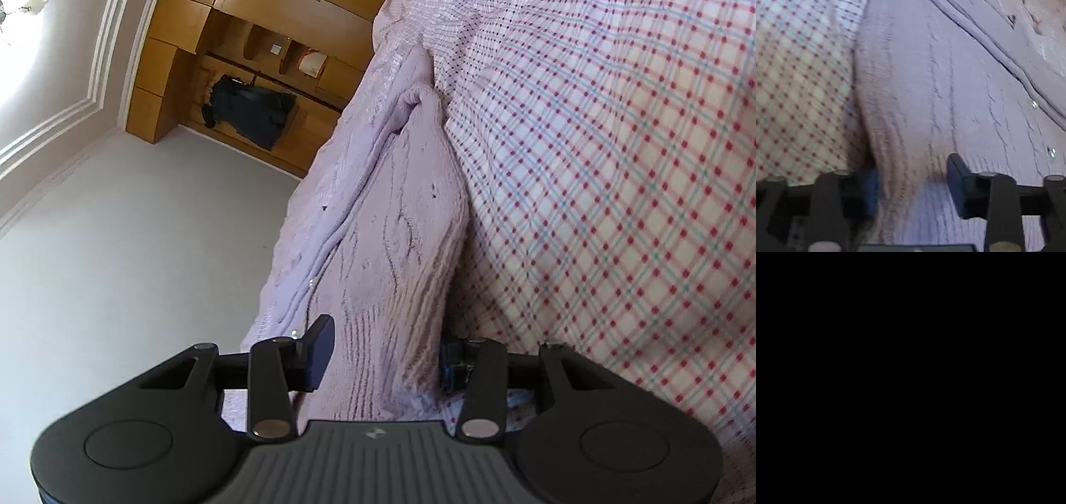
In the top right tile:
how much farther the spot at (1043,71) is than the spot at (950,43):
24.8 cm.
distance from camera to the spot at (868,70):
15.7 cm.
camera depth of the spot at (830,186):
9.5 cm.
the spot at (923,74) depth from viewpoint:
19.8 cm.
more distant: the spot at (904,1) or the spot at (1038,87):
The spot at (1038,87).
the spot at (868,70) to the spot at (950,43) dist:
11.9 cm.
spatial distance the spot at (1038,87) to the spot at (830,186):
38.4 cm.
